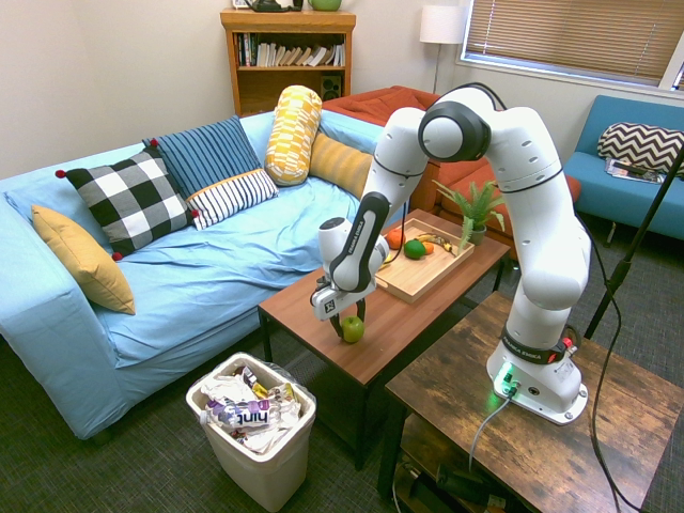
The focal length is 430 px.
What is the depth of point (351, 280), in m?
0.955
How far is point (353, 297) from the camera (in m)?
1.162
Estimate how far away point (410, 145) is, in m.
0.825
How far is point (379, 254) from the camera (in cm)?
100.5
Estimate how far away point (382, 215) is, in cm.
87.8
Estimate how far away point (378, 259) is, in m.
0.998
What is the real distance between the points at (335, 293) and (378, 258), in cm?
18.3
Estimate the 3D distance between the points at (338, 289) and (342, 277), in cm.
14.9
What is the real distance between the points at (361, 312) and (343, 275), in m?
0.286
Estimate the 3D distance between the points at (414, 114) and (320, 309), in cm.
53.7
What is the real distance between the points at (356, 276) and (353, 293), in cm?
21.7
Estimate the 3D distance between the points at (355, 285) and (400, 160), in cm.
29.4
